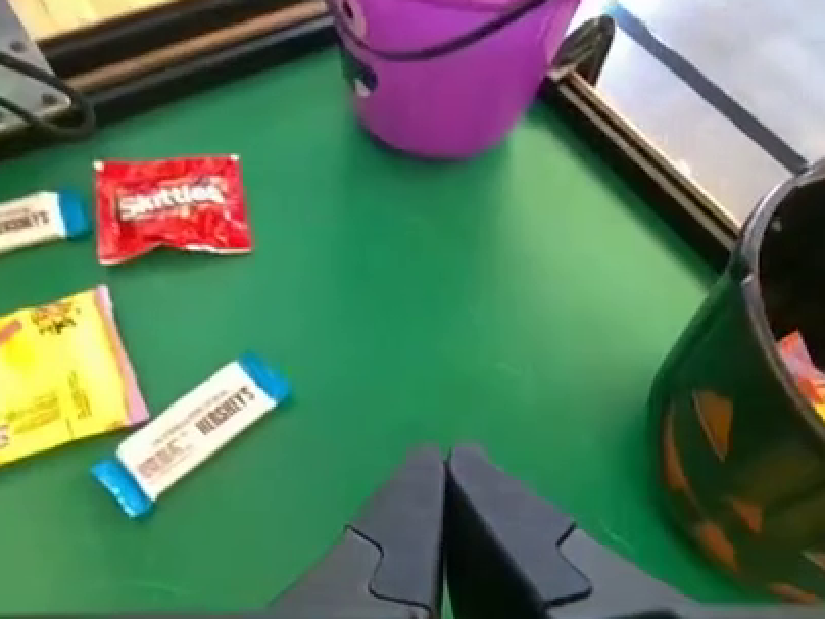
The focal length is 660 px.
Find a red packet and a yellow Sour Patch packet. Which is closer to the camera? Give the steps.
Red packet: at (172, 203), depth ~ 37.5 cm
Yellow Sour Patch packet: at (43, 387), depth ~ 31.5 cm
Comparison: 31.5 < 37.5
Closer to the camera: yellow Sour Patch packet
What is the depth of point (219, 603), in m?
0.28
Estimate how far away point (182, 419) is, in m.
0.32
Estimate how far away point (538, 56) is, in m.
0.35
